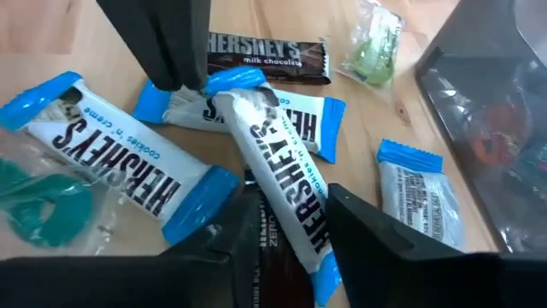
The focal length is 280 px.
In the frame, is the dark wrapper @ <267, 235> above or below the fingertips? Below.
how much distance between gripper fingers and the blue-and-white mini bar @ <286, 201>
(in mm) Approximately 12 mm.
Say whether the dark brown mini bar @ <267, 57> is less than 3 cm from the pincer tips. No.
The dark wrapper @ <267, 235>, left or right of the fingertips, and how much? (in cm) 1.2 cm left.
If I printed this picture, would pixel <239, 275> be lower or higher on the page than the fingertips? Lower.
